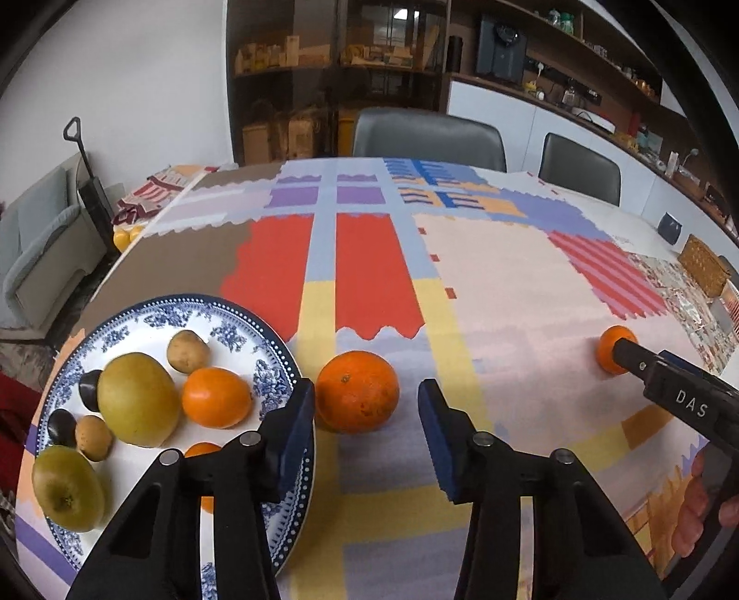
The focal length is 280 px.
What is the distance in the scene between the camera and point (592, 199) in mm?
533

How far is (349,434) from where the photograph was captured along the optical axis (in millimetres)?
135

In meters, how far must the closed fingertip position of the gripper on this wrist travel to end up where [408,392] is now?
0.035

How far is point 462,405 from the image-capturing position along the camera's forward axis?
0.489 ft

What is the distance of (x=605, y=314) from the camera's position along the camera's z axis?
0.213 meters

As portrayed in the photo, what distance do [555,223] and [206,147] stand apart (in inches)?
60.39

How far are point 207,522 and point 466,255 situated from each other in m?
0.284

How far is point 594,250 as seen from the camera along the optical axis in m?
0.310

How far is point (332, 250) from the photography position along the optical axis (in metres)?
0.250

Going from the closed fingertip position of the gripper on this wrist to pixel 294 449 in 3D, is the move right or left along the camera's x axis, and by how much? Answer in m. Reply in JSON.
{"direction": "left", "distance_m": 0.023}

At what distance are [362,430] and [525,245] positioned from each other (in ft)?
0.926

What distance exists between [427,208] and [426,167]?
20.4cm

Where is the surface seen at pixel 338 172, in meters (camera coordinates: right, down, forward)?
(-0.044, -0.227, 0.414)

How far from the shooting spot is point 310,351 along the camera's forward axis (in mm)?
171

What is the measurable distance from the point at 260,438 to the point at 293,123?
1248mm

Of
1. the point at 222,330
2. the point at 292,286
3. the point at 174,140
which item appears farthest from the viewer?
the point at 174,140

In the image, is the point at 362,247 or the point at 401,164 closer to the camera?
the point at 362,247

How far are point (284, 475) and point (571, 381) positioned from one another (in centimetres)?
19.0

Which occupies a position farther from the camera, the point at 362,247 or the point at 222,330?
the point at 362,247

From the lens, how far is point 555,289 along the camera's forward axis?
0.232 m

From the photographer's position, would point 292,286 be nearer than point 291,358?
No

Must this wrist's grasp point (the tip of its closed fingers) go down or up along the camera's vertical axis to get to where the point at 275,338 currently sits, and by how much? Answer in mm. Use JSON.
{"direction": "up", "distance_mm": 21}

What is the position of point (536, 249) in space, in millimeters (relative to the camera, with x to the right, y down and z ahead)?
(198, -75, 283)

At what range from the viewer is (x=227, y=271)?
0.740ft

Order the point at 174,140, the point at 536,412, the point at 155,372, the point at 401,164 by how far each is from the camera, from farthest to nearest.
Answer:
1. the point at 174,140
2. the point at 401,164
3. the point at 536,412
4. the point at 155,372

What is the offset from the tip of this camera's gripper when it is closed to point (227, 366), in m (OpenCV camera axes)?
(-0.082, -0.004, 0.021)

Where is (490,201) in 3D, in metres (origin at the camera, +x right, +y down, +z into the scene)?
(0.187, -0.170, 0.375)
